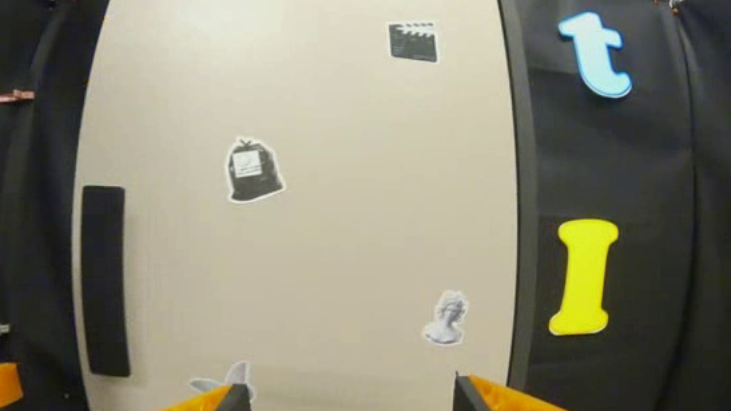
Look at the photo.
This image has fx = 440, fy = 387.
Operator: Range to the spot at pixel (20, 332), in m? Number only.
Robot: 0.832
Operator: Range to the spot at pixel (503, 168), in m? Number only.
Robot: 0.345
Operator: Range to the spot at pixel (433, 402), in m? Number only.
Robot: 0.329
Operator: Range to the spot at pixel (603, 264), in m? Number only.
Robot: 0.874
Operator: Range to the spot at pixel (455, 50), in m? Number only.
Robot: 0.350
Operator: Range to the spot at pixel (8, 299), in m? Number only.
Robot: 0.822
